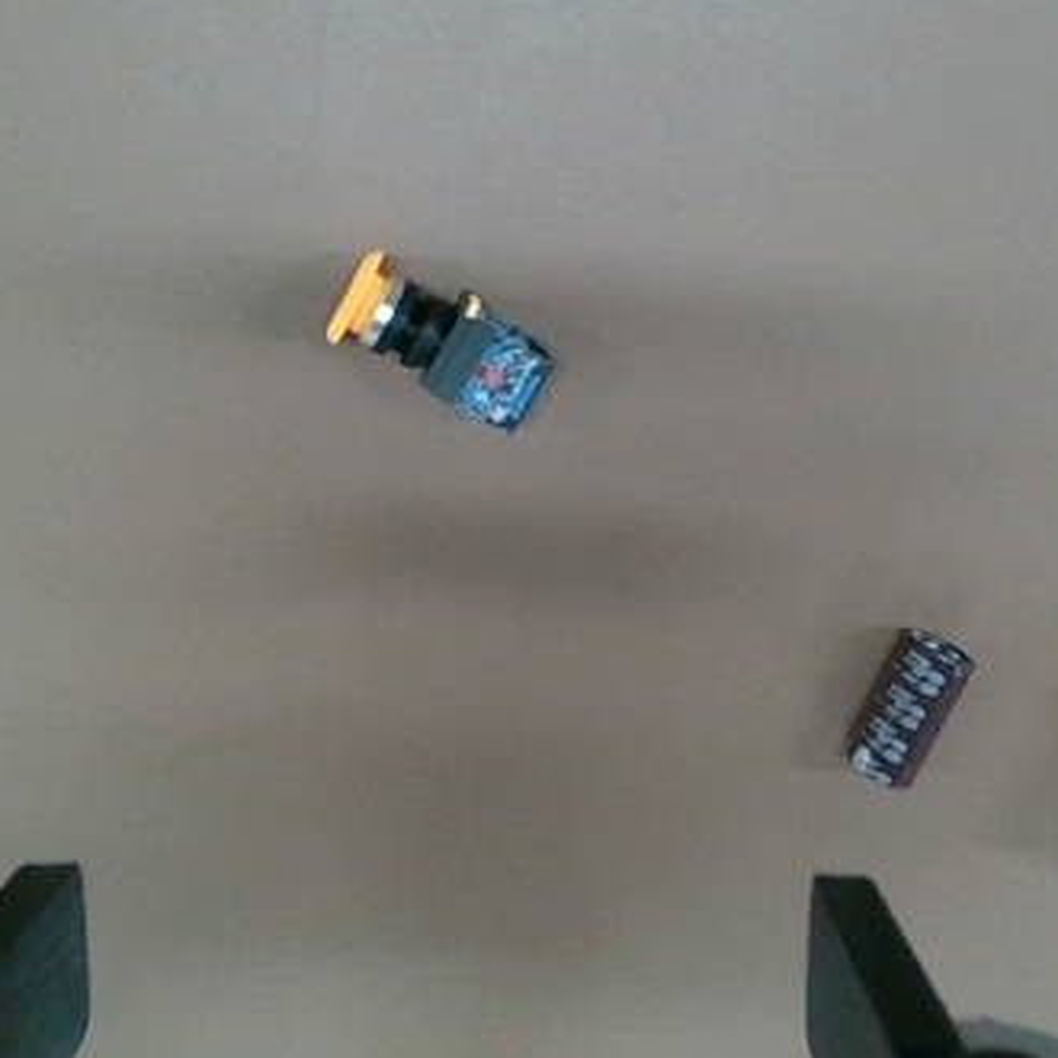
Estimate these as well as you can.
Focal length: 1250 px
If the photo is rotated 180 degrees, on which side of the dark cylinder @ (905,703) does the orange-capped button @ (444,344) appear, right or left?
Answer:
Right.
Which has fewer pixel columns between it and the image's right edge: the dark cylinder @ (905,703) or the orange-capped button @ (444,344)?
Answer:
The dark cylinder.
